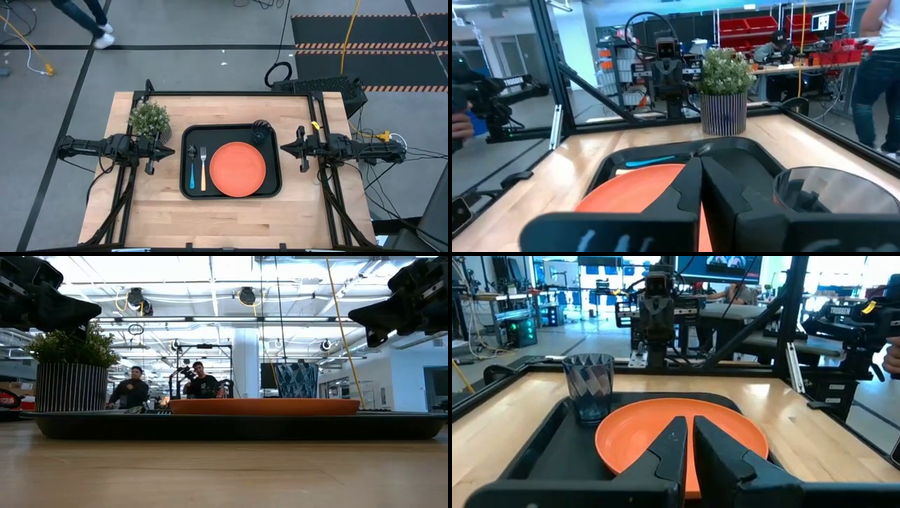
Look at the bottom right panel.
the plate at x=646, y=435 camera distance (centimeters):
43.0
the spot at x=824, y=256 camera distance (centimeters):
487.4
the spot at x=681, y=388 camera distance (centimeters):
67.3
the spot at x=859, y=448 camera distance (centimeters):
44.0
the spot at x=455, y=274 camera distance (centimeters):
362.3
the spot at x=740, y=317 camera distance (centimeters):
100.5
